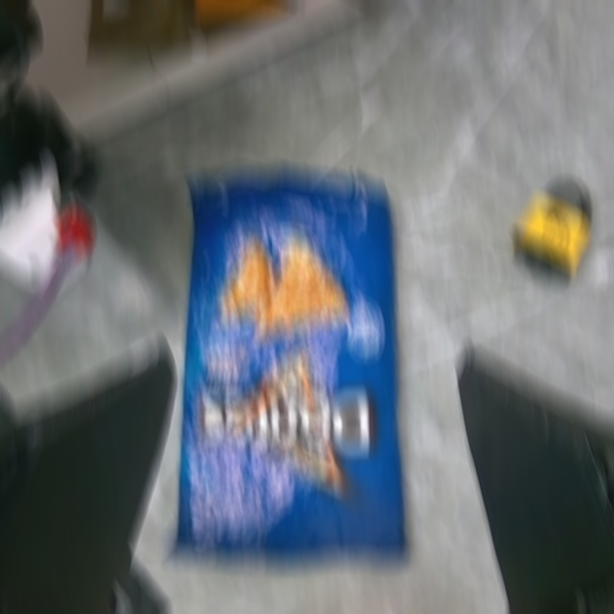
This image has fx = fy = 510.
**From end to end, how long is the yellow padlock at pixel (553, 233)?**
Around 72 millimetres long.

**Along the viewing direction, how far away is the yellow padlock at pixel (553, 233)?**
About 371 millimetres from the camera.

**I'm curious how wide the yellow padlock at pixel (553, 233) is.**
Best guess: 45 millimetres.

